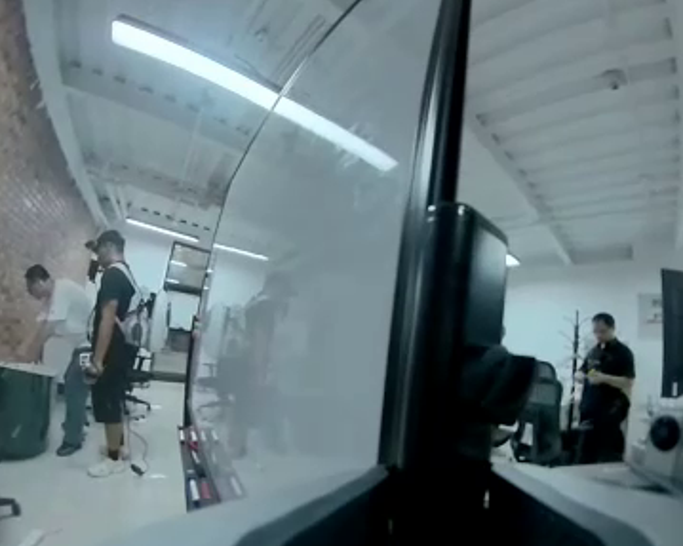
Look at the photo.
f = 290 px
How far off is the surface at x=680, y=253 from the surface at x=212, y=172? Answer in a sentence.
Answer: From the surface at x=212, y=172 to the surface at x=680, y=253 it is 5.28 m.
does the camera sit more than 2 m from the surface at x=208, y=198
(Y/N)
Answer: Y
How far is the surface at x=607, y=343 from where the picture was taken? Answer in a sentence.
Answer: The z-distance from the camera to the surface at x=607, y=343 is 1.42 m.
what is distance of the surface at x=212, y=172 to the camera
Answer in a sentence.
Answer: From the lens, the surface at x=212, y=172 is about 3.23 m away.
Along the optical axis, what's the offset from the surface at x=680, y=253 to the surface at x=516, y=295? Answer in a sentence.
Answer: The difference in camera distance, the surface at x=516, y=295 minus the surface at x=680, y=253, is 1.61 m.
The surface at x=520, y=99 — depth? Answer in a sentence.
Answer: The range from the camera to the surface at x=520, y=99 is 1.53 m.
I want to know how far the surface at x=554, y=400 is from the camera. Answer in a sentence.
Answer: By my estimate, the surface at x=554, y=400 is 1.35 m from the camera.
